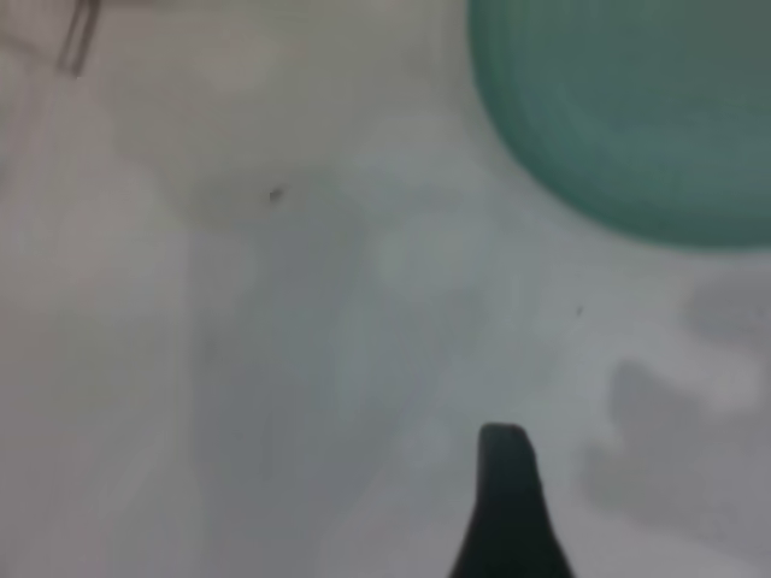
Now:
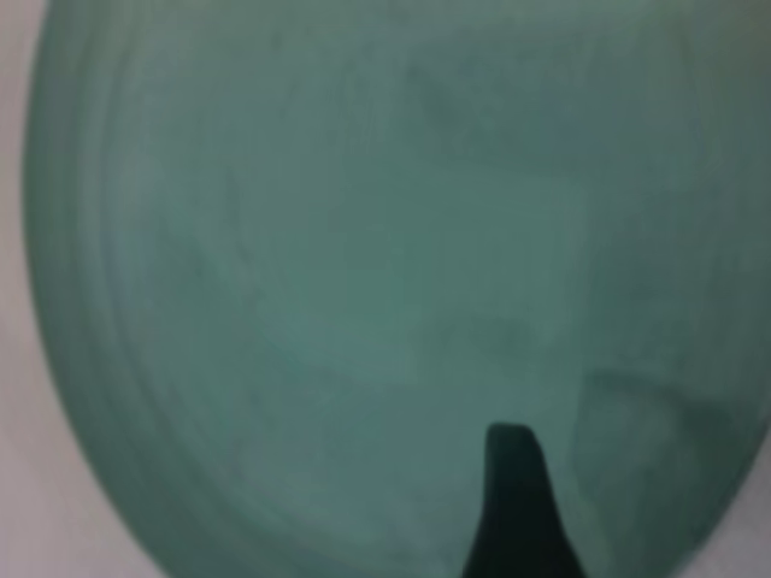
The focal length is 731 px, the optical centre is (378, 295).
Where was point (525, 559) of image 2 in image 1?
on the gripper
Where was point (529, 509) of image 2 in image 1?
on the gripper
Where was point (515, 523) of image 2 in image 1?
on the gripper
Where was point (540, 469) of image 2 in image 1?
on the gripper
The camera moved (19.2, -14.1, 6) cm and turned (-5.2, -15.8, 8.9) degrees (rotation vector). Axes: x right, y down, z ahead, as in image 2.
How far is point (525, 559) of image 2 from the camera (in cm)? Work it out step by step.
In image 1: it moves with the camera, so can't triangulate
Depth ≈ 8.6 cm
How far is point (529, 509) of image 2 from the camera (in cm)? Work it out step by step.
In image 1: it moves with the camera, so can't triangulate
Depth ≈ 9.6 cm
